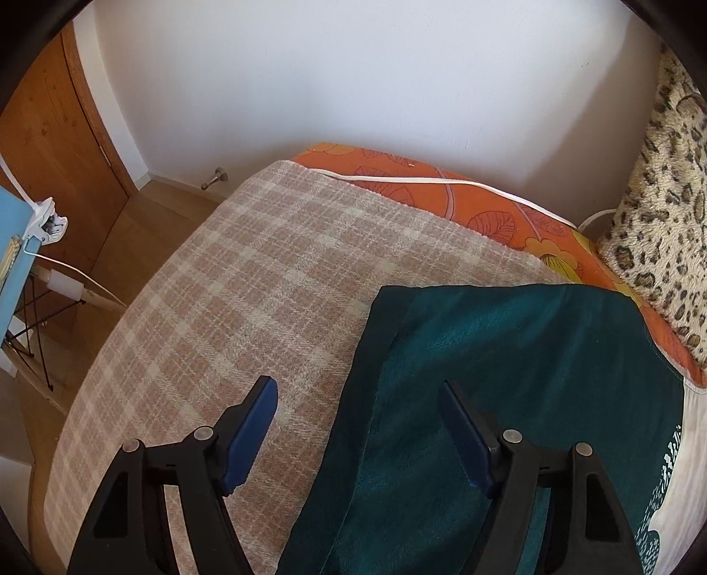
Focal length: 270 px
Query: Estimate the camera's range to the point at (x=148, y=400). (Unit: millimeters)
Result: 120
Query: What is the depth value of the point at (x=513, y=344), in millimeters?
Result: 138
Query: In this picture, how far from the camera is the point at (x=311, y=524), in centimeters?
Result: 9.4
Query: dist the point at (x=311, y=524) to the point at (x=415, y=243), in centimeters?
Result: 17.9
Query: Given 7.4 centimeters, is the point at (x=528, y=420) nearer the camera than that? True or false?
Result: False
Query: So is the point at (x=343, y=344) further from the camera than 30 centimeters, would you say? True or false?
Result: False
